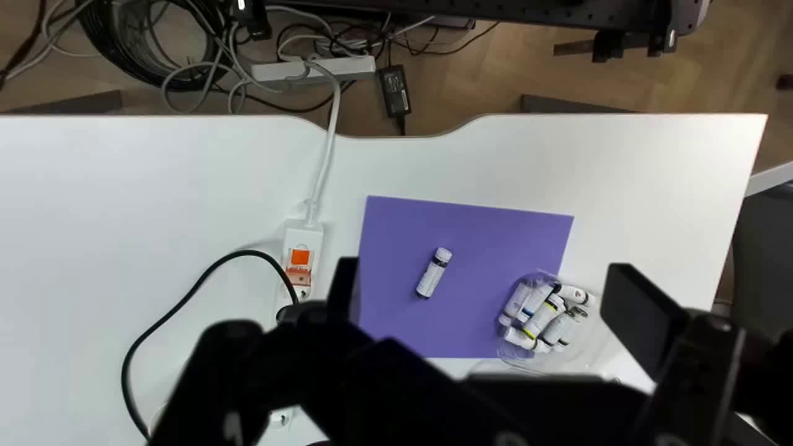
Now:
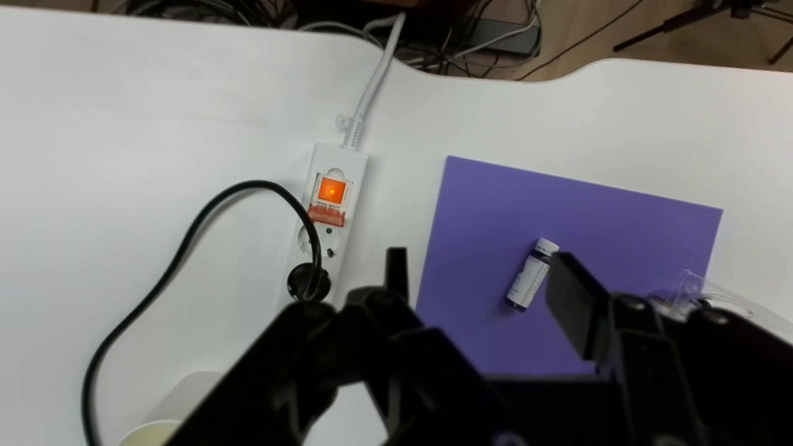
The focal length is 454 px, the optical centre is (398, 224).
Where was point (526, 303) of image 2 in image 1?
[429, 294]
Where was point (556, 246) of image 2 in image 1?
[450, 254]
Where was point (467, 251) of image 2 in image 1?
[387, 260]
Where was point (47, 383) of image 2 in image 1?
[93, 369]
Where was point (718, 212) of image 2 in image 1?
[571, 218]
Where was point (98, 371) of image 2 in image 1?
[131, 359]
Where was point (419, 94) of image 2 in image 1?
[344, 154]
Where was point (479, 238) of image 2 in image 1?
[395, 250]
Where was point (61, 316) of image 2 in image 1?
[97, 326]
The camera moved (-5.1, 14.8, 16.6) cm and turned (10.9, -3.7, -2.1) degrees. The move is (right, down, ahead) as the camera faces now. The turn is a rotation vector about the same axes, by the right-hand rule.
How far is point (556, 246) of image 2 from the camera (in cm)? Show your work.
In image 1: (450, 254)
Lens distortion: small
Without the rotation = (450, 254) rotated by (-10.9, 3.7, 2.1) degrees = (479, 346)
Shift in y = 346 - 246 = 100 px
Pixels from centre = 346 - 224 = 122 px
Depth = (focal length * move down - pixels from centre * move ahead) / shift = (454 * 14.8 - 122 * 16.6) / 100 = (6719.2 - 2025.2) / 100 = 4694 / 100 = 46.9 cm
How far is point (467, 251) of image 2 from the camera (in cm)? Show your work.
In image 1: (387, 260)
Lens distortion: small
Without the rotation = (387, 260) rotated by (-10.9, 3.7, 2.1) degrees = (414, 349)
Shift in y = 349 - 251 = 98 px
Pixels from centre = 349 - 224 = 125 px
Depth = (focal length * move down - pixels from centre * move ahead) / shift = (454 * 14.8 - 125 * 16.6) / 98 = (6719.2 - 2075) / 98 = 4644.2 / 98 = 47.4 cm
